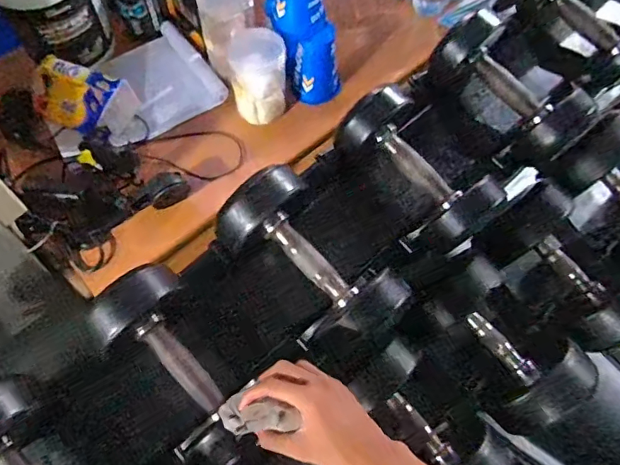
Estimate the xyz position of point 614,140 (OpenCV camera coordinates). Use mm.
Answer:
(565, -166, 1009)

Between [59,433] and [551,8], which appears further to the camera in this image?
[551,8]

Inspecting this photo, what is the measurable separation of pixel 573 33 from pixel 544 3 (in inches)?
2.68

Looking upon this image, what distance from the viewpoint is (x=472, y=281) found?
0.878m

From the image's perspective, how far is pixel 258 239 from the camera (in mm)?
645

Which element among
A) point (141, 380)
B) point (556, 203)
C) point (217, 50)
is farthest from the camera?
point (556, 203)

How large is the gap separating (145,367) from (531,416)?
0.638m

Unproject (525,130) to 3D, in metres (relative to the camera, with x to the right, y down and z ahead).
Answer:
(0.315, -0.148, 0.784)

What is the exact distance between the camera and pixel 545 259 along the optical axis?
966 mm

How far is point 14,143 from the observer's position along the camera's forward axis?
82.7cm

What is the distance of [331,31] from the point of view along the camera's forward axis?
0.819 metres

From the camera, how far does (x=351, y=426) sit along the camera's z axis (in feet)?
1.488

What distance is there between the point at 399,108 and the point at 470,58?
0.561ft

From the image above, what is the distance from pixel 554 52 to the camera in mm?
893

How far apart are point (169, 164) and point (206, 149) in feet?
0.224

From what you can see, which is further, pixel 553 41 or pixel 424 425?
pixel 553 41

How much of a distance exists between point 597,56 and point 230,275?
0.693 metres

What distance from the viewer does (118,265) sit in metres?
0.729

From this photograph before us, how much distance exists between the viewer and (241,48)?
84.3 cm

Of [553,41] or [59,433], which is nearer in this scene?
[59,433]

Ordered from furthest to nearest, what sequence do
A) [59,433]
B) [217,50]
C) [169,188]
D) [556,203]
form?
[556,203], [217,50], [169,188], [59,433]

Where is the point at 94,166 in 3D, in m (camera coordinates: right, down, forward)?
(-0.346, -0.105, 0.759)

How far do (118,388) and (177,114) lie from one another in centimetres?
49.1
